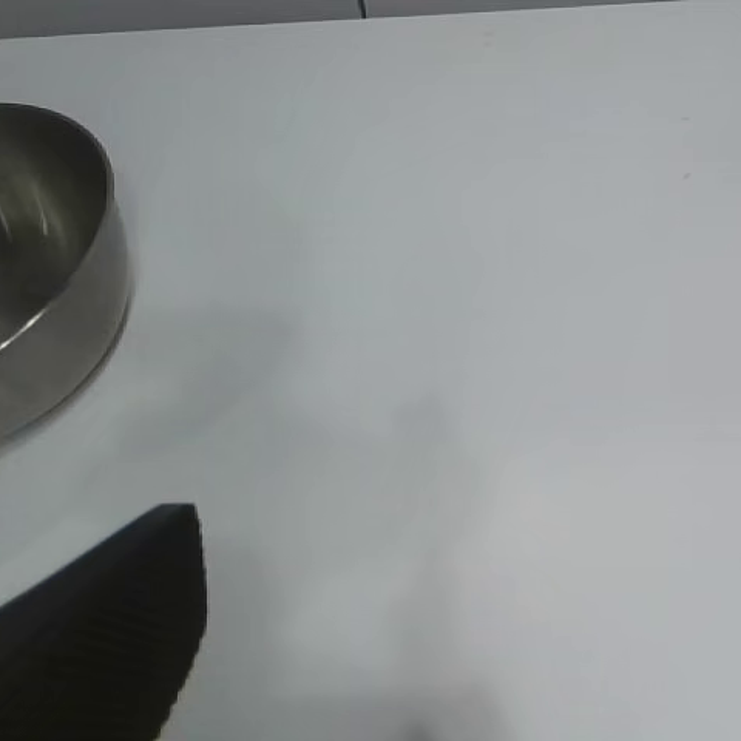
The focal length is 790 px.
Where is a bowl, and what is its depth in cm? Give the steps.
Pixel: (50, 238)
Opposite edges: (53, 113), (53, 408)
Apparent span = 408 − 113 = 295 px
Real span ≈ 15.6 cm
Depth = focal length × real span / apparent span = 790 × 15.6 / 295 = 41.8 cm
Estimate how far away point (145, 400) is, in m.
0.400
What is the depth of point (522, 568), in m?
0.340
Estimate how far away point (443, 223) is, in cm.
47.5
